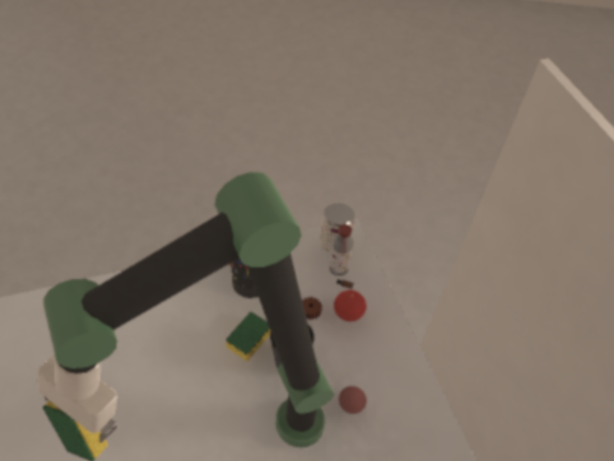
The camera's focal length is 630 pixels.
more remote of point x=194, y=219 and the ball at x=352, y=399: point x=194, y=219
the bottle at x=341, y=250 z distance from camera: 5 feet
the sponge at x=247, y=335 distance from viewpoint: 5 feet
nearer the camera, point x=300, y=416 or point x=250, y=335: point x=300, y=416
spatial distance the ball at x=352, y=399 to the bottle at x=341, y=250: 1 foot
Euclidean distance point x=319, y=413 to point x=194, y=219: 6 feet
point x=267, y=334 depth value: 5 feet
point x=319, y=413 z-depth: 4 feet
